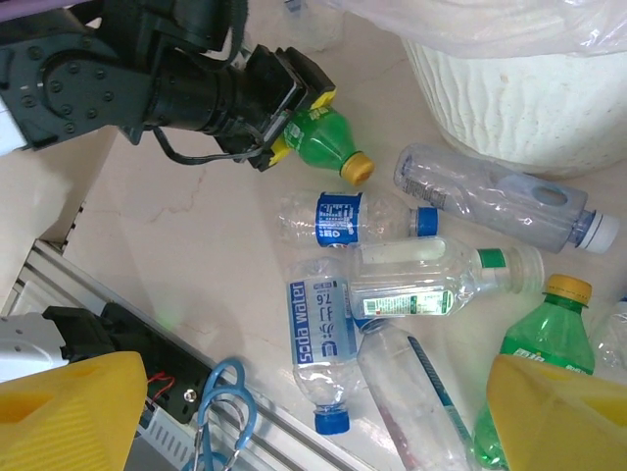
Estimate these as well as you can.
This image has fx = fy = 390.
If this image were a map with north pointing down, which of the blue-labelled bottle seen at 320,319 or the blue label seen at 338,210 would lie further north?
The blue-labelled bottle
Sweeping upward from the bottom border of the picture, would the blue-labelled bottle seen at 320,319 be reached before the green bottle seen at 318,132?
Yes
